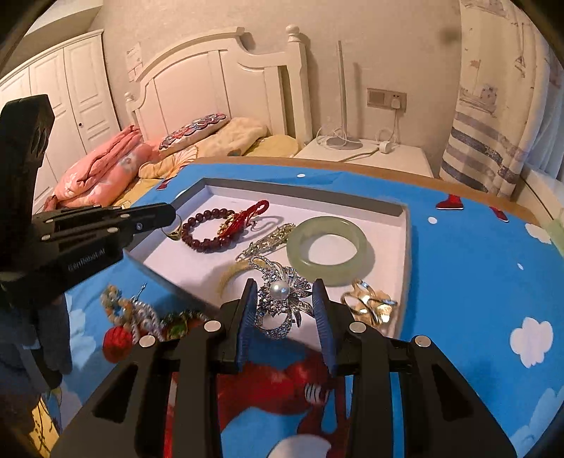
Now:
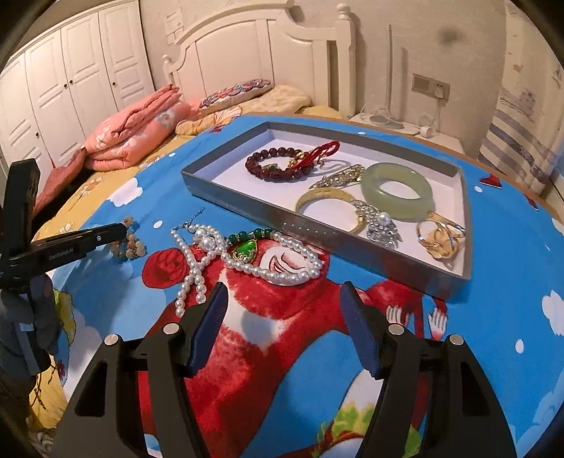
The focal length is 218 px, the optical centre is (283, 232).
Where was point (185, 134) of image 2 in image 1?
[148, 177]
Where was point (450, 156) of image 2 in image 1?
[399, 187]
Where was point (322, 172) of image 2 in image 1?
[253, 234]
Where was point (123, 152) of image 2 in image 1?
[90, 200]
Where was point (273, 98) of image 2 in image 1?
[229, 132]
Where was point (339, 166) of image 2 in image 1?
[271, 225]
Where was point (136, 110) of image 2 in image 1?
[99, 156]
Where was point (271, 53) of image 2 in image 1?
[225, 85]
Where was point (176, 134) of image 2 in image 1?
[140, 178]
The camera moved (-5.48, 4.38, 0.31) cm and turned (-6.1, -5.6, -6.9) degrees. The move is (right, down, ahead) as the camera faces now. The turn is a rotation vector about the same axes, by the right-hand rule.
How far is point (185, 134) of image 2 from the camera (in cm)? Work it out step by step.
Match in image 1: (148, 177)
Lens distortion: too large to triangulate
Estimated depth ≈ 92.0 cm
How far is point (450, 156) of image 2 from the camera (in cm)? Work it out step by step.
Match in image 1: (399, 187)
Lens distortion: too large to triangulate
Estimated depth ≈ 25.2 cm
